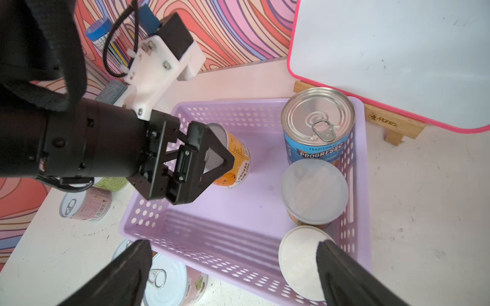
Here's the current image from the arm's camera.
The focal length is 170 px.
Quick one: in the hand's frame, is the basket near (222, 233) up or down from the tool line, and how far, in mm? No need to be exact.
169 millimeters down
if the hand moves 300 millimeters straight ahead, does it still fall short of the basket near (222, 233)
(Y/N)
N
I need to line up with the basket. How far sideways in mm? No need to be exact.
28 millimeters left
